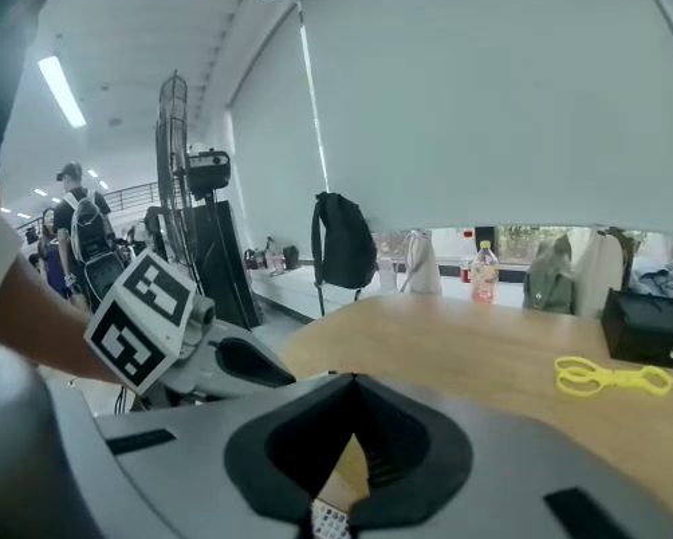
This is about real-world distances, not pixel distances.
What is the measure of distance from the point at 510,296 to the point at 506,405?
540mm

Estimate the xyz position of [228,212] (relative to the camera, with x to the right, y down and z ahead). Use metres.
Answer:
(-0.835, -0.440, 1.466)

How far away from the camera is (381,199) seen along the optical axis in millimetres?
943

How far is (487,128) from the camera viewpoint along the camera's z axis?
0.521 meters

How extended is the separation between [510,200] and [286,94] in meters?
1.667

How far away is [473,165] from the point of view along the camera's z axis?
1.967 feet

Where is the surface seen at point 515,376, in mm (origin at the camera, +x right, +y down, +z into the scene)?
(275, 166, 222)

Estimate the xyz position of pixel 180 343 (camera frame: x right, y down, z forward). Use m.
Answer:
(-0.113, 0.052, 0.123)

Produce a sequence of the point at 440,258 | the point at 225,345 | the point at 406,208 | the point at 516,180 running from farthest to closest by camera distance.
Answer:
the point at 440,258 > the point at 406,208 > the point at 516,180 > the point at 225,345

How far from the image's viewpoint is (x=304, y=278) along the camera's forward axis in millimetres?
1443

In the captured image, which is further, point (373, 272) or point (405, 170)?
point (373, 272)

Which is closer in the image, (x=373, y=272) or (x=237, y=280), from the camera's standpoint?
(x=373, y=272)

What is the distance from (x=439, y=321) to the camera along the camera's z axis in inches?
17.07

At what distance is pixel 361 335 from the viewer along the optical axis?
0.454 m

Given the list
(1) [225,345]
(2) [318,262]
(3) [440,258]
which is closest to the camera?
(1) [225,345]

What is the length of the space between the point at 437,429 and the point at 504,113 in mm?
896

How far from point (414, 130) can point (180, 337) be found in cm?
97.3

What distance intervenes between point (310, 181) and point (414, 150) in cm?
78.6

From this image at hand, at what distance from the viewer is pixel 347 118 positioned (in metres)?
0.953

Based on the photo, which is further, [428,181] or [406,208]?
[406,208]

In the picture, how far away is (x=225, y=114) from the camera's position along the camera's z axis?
2.306 m

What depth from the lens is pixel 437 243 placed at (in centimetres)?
98.6

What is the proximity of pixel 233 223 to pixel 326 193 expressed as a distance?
3.276 feet
